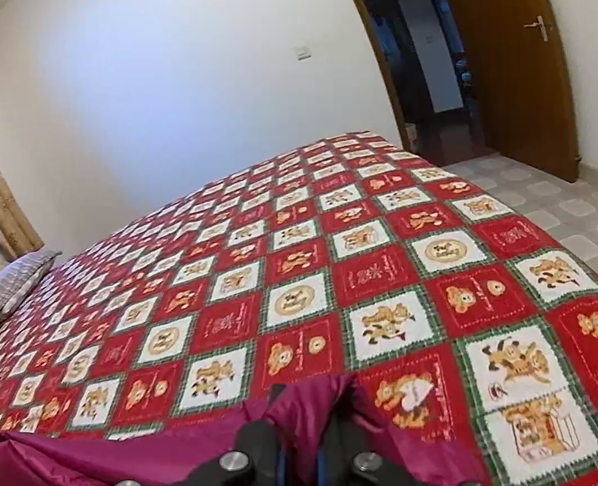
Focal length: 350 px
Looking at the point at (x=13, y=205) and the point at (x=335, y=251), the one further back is the point at (x=13, y=205).
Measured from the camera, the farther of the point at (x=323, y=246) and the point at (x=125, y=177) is the point at (x=125, y=177).
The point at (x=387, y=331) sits 30.9 cm from the camera.
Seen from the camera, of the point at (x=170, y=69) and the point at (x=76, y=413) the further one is the point at (x=170, y=69).
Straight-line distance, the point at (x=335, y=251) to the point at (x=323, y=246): 3.1 cm.
